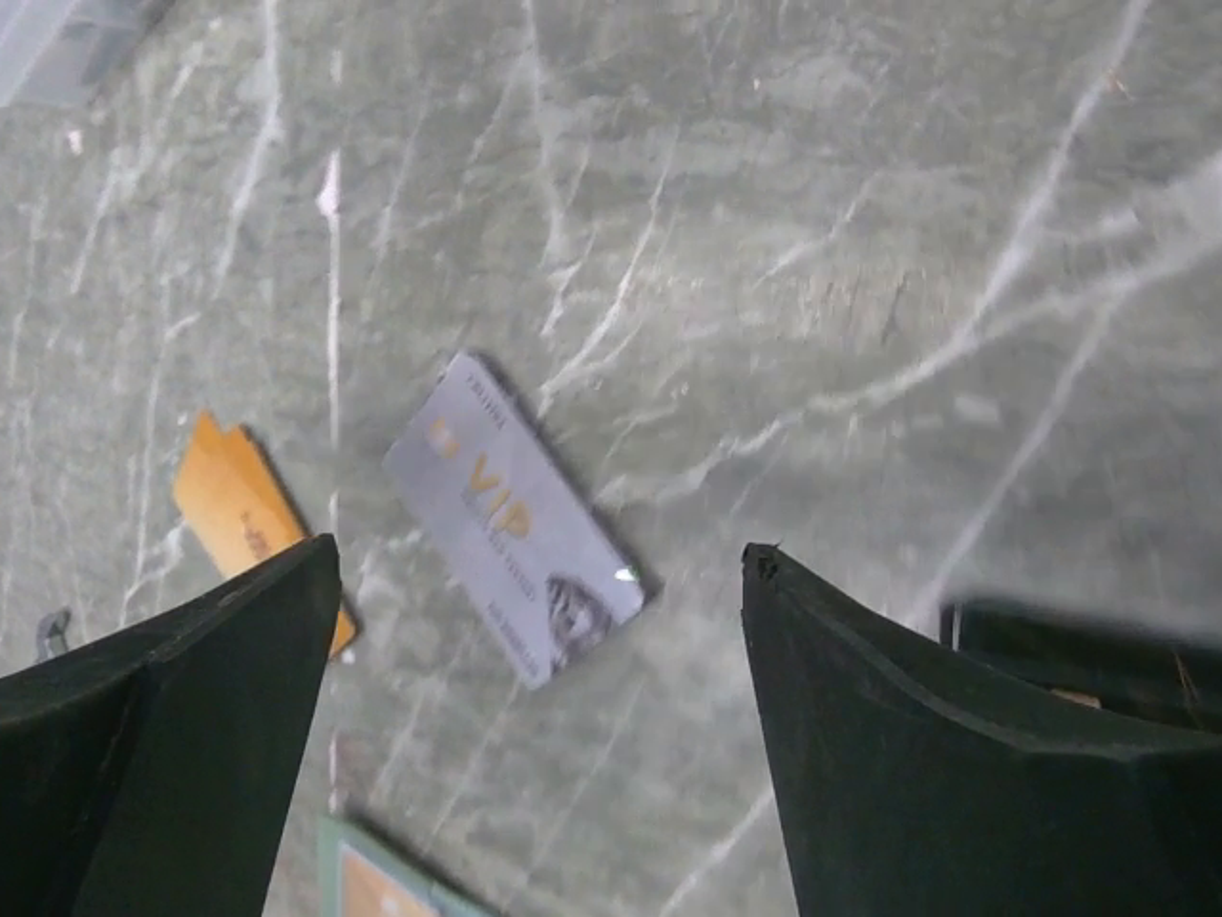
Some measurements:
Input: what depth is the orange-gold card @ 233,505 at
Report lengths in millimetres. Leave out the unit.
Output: 328
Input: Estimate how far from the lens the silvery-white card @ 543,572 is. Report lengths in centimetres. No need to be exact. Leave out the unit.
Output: 23
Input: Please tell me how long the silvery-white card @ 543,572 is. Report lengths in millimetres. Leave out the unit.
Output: 87
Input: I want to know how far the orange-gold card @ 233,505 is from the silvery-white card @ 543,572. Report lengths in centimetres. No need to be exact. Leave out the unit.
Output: 16
